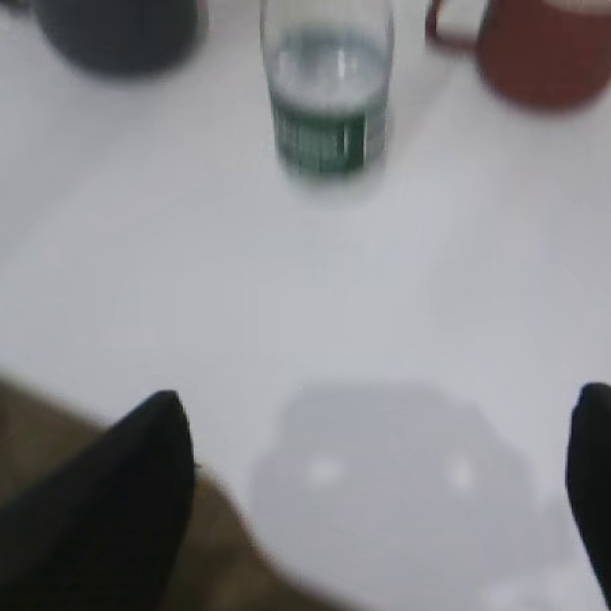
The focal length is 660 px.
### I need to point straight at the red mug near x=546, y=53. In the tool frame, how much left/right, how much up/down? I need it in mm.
87 to the right; 47 up

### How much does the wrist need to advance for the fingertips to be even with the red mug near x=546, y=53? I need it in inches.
10.2

